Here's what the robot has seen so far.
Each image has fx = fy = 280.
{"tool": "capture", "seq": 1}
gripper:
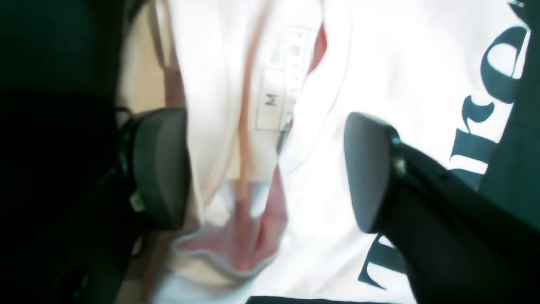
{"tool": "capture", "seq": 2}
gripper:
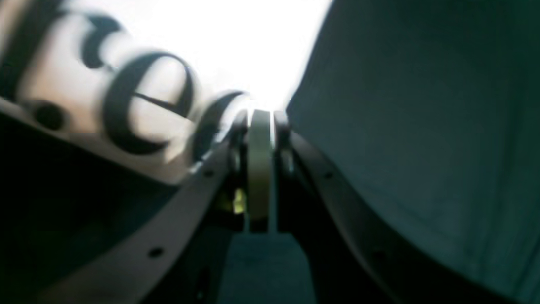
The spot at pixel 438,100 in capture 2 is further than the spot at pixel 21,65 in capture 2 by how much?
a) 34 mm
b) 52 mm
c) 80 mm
c)
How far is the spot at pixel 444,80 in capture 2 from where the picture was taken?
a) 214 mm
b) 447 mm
a)
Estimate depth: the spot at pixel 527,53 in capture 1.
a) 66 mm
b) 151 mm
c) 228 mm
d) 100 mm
c)
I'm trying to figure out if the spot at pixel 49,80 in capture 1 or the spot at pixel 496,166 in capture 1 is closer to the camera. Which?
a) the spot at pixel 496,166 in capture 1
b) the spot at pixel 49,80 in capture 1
b)
